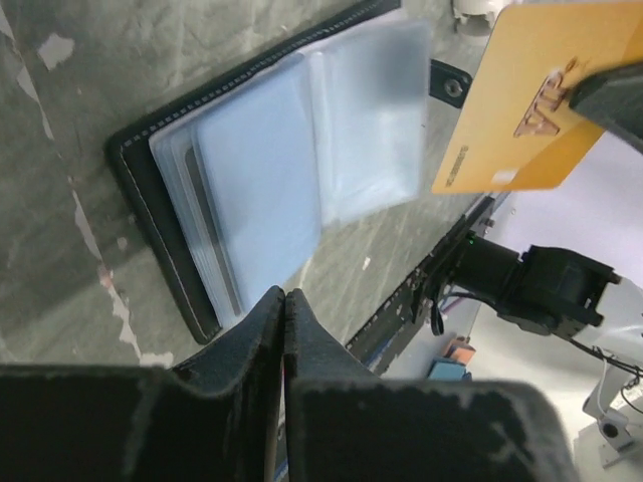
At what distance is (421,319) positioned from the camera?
50.2 centimetres

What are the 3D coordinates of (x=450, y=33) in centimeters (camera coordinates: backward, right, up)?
(-28.2, 8.3, 13.3)

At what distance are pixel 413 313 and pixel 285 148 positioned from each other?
1.120 ft

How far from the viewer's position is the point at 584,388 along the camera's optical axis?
890mm

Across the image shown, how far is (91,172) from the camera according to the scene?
0.401ft

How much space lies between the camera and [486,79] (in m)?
0.132

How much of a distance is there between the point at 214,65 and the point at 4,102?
0.213 ft

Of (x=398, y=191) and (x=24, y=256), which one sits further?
(x=398, y=191)

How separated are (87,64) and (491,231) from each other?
69.8 cm

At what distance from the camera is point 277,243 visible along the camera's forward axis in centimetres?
18.9

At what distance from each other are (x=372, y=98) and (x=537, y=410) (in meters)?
0.180

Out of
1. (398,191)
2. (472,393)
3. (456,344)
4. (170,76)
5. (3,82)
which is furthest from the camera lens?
(456,344)

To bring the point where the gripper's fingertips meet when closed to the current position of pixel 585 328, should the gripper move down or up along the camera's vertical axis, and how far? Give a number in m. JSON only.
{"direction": "down", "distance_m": 0.065}

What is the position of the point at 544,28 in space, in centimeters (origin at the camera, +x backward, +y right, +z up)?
(-11.9, 6.0, 5.7)

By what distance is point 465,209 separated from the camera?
19.58 inches

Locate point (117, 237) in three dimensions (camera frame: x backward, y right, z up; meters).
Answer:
(-0.137, -0.066, 0.001)

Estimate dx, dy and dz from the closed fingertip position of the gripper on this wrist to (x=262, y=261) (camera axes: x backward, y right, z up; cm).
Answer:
(-3.6, -1.3, 1.0)

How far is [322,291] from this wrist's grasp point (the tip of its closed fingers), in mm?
131

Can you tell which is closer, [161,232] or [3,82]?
[3,82]

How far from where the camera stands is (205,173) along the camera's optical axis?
0.140m

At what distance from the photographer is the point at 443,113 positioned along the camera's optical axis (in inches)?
12.85

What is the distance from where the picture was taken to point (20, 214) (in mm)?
110

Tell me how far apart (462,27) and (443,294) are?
301 millimetres

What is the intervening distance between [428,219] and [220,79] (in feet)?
0.950

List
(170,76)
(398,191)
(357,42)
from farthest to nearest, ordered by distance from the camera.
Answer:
1. (398,191)
2. (357,42)
3. (170,76)

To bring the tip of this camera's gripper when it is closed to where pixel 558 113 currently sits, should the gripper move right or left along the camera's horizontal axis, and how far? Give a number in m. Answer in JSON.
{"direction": "right", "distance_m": 0.091}
